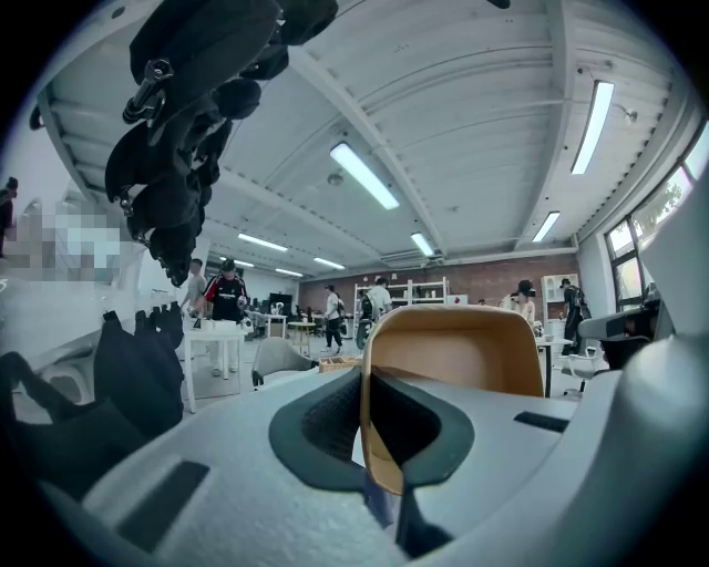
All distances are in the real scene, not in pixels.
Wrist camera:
Query: How far is point (456, 209) located from point (491, 292)? Tell me briefly.
Result: roughly 2.64 m
Query: How far is point (400, 300) located from point (329, 134)? Tell me briefly.
Result: roughly 4.18 m
Query: How far is point (285, 219) located from point (418, 193)? Tell me briefly.
Result: roughly 2.65 m
Query: Between point (400, 300) and point (297, 143), what's closest to the camera? Answer in a sentence.
Result: It's point (297, 143).
Query: Tell me how far into the scene point (329, 134) sits, measured from the camera. Answer in a sentence.
Result: Its depth is about 1.46 m.
